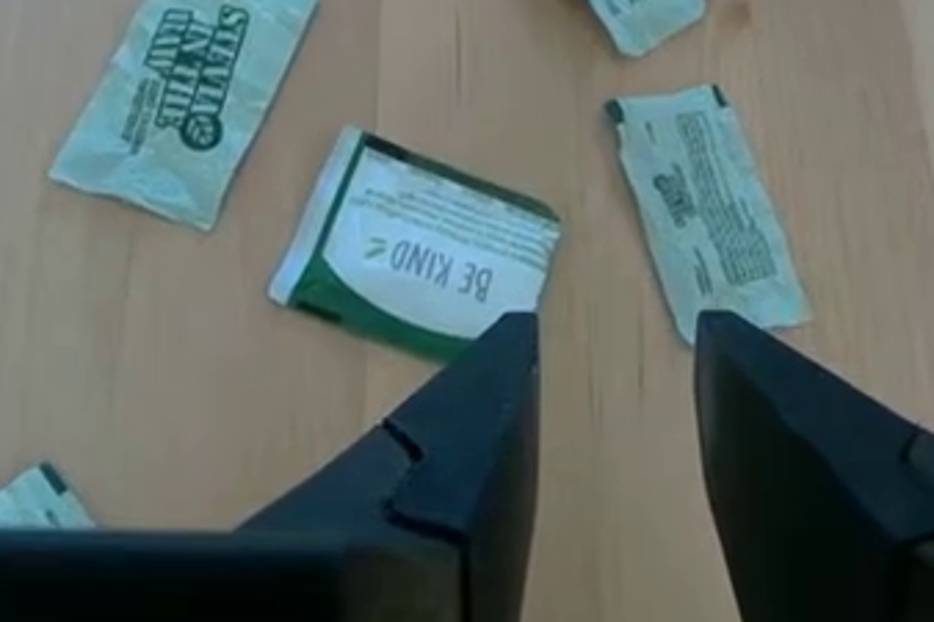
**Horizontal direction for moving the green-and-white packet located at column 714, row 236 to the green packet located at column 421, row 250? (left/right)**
left

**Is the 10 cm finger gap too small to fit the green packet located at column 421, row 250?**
no

